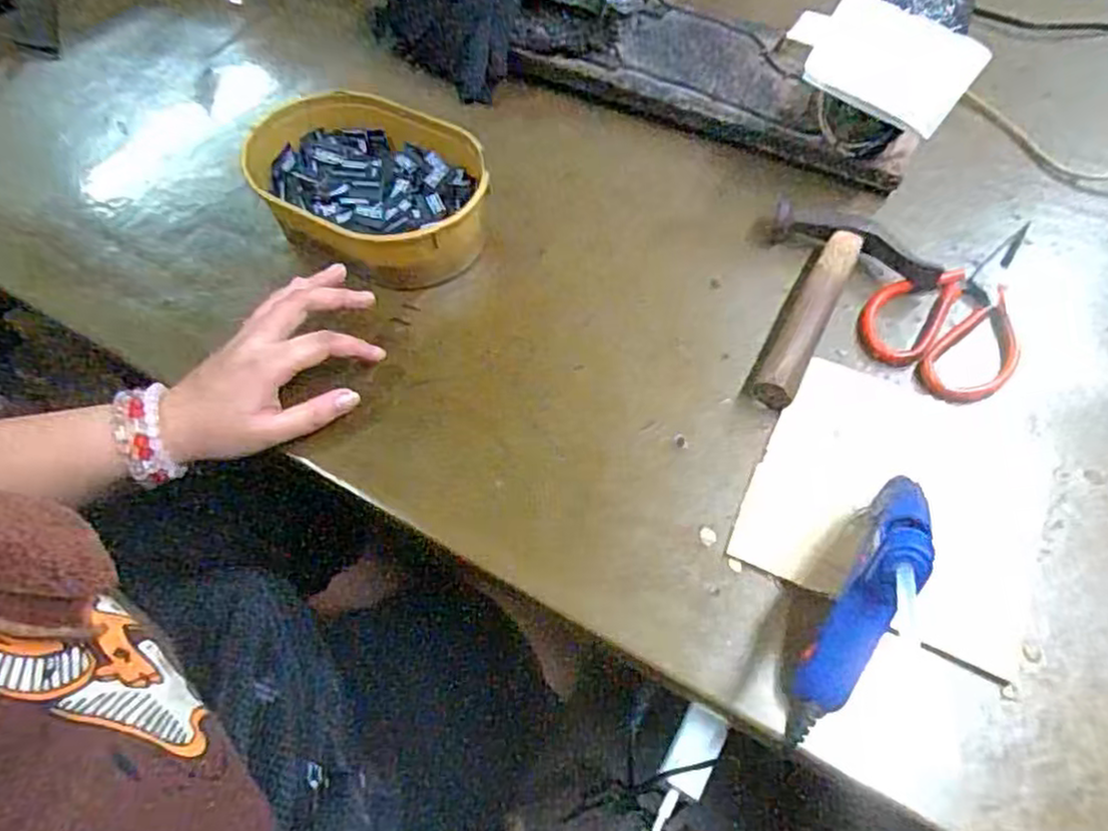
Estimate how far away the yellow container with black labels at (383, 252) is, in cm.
53.8
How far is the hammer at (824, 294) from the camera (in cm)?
48.5
